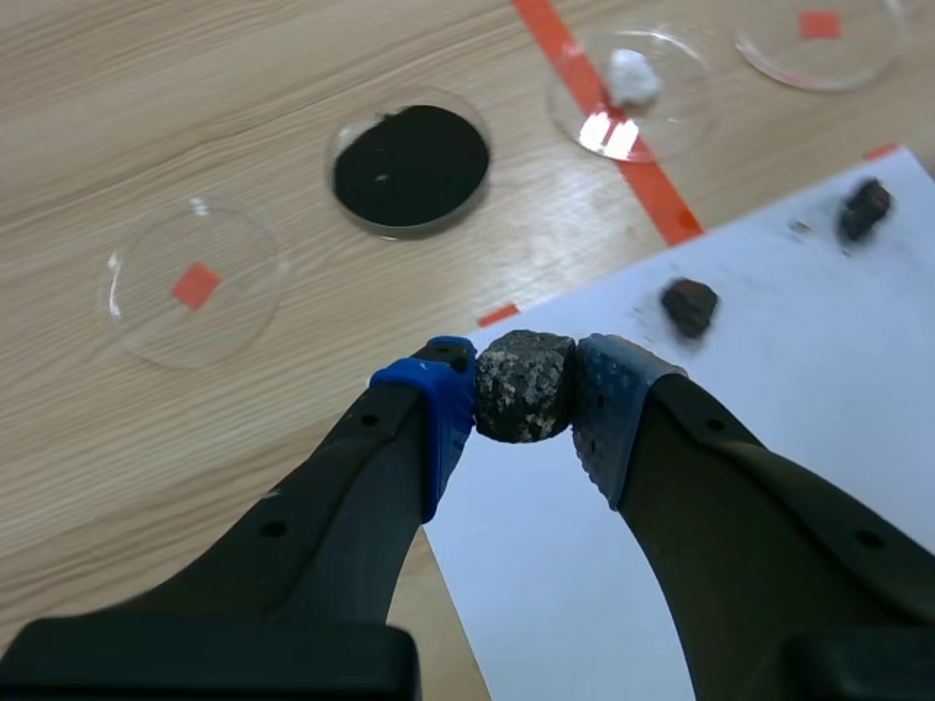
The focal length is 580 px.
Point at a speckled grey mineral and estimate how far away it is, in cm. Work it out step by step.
Location: (522, 381)
Endpoints: (476, 384), (574, 390)
Span in pixels = sqrt((574 - 476)^2 + (390 - 384)^2) = 98 px
Physical span ≈ 2.4 cm
Depth = focal length * physical span / span in pixels = 580 * 2.4 / 98 = 14.2 cm
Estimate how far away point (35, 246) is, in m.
0.306
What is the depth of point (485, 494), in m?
0.252
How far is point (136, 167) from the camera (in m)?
0.320
